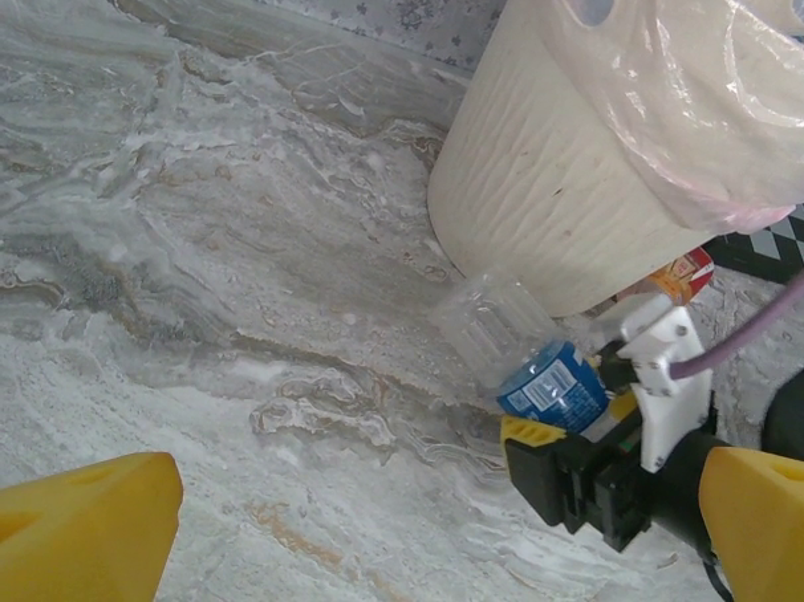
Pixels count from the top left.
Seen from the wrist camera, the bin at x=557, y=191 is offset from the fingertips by 80 millimeters right.
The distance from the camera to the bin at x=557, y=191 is 348 millimeters.
